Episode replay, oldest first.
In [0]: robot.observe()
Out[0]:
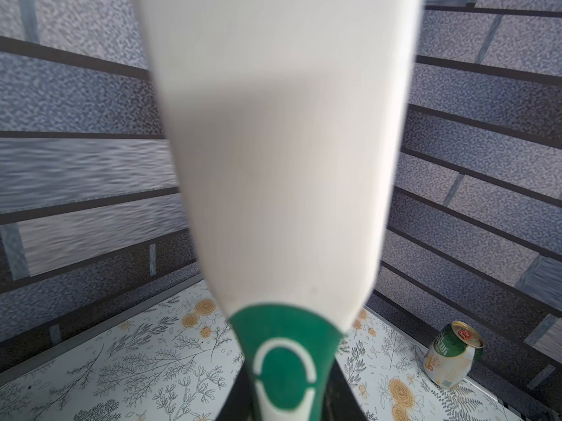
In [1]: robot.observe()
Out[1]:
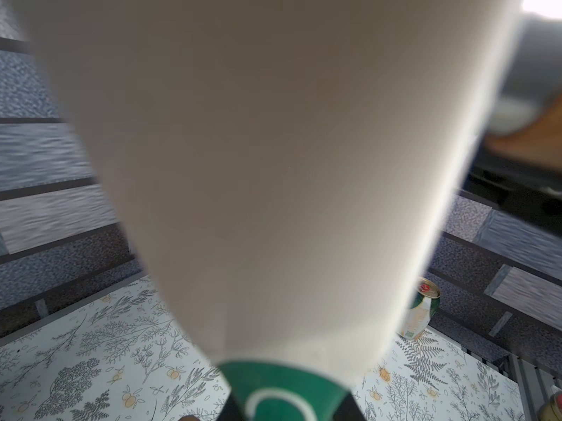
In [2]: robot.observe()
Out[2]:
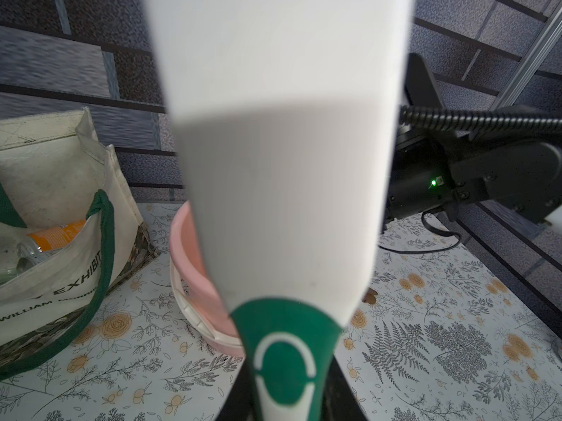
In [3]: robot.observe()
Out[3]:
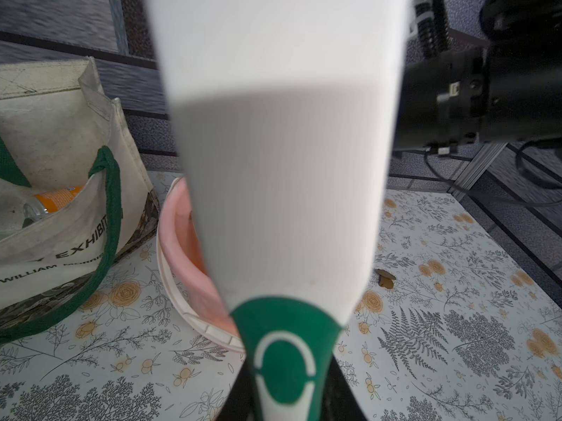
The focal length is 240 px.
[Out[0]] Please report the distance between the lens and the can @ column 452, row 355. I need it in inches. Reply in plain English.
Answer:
It's about 16.9 inches away.
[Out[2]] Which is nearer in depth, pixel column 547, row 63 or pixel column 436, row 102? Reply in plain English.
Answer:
Closer: pixel column 436, row 102
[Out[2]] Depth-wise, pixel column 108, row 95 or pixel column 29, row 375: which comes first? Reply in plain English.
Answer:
The nearer one is pixel column 29, row 375.
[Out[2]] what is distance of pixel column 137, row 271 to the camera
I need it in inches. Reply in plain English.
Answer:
Estimated at 17.1 inches.
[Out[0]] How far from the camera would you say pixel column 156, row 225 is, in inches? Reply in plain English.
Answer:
That's 17.7 inches.
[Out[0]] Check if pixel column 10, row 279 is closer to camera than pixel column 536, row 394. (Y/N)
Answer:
Y
